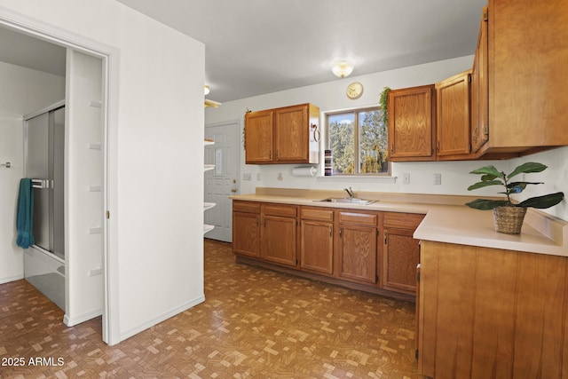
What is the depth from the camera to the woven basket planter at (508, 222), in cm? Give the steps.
Edges: (493, 214), (526, 214)
Real span parallel to the image plane ≈ 17.5 cm
Span in pixels = 526 − 493 = 33 px
Focal length ≈ 290 px
Depth = focal length × real span / span in pixels = 290 × 17.5 / 33 = 153.8 cm
